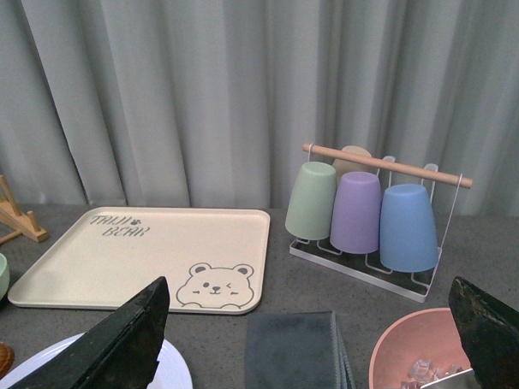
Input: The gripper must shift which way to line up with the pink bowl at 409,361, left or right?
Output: right
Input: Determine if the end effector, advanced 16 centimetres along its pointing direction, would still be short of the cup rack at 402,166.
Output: yes
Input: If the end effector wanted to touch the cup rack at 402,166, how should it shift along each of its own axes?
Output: 17.7 centimetres to the right, 12.3 centimetres down, 38.3 centimetres forward
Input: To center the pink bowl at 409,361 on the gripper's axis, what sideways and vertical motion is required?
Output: 13.6 centimetres to the right, 25.1 centimetres down
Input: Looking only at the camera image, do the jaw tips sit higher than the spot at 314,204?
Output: no
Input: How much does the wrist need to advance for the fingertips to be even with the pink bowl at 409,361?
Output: ~15.6 centimetres
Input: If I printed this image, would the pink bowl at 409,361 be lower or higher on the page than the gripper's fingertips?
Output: lower
